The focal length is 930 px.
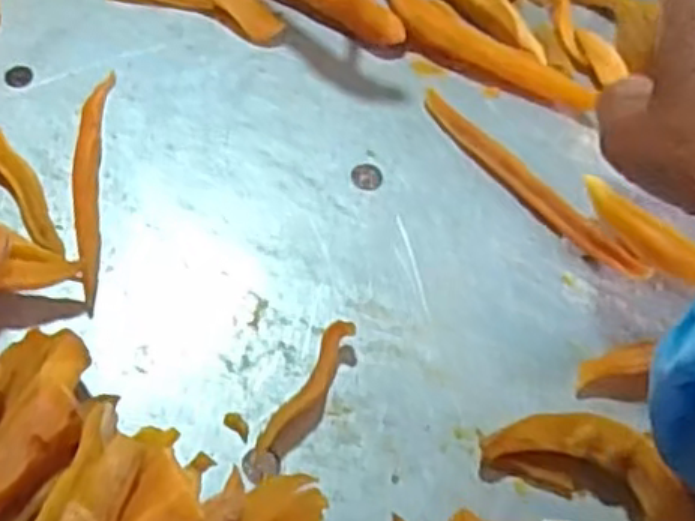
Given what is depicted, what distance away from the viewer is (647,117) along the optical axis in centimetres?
37.7

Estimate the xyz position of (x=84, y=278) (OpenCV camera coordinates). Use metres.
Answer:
(-0.119, 0.008, 0.405)

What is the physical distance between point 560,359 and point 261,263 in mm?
136

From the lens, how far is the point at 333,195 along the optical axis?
45.4cm

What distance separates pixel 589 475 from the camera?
39.4cm

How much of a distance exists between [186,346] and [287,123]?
132mm

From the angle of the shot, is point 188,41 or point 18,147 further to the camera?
point 188,41

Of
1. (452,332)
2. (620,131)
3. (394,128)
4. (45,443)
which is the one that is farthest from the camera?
(394,128)

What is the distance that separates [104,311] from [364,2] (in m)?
0.219

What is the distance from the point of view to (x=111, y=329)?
1.316 ft

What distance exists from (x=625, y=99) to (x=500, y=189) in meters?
0.089

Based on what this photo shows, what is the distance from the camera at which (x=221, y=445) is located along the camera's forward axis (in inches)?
15.04

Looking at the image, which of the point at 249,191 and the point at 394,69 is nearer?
the point at 249,191

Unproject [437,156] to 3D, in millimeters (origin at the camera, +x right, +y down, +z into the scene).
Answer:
(41, -52, 472)

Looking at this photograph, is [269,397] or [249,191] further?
[249,191]

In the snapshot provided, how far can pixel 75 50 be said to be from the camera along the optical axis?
48.3 cm

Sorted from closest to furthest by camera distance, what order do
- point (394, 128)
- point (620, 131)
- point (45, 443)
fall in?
1. point (45, 443)
2. point (620, 131)
3. point (394, 128)

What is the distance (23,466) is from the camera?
1.073ft

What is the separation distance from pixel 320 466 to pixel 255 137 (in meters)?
0.170

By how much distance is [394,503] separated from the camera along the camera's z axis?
38.2 centimetres

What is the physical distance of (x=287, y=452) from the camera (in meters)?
0.384

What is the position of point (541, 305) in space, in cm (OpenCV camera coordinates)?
(8.2, 1.9, 43.9)

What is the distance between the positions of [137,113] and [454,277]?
0.578 feet
